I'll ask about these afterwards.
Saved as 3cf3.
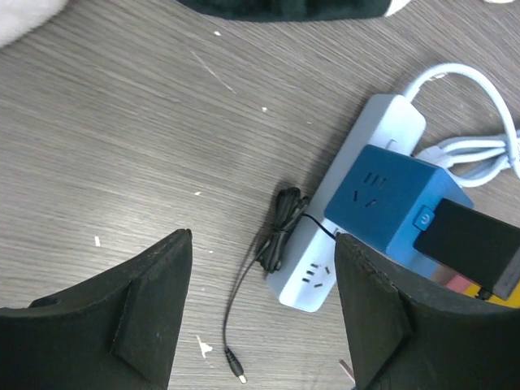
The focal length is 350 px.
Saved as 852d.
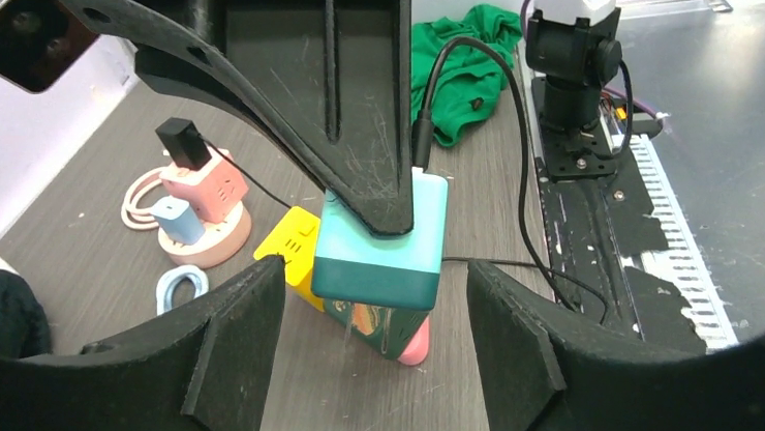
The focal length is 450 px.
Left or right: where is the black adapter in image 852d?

Left

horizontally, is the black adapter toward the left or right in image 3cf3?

Right

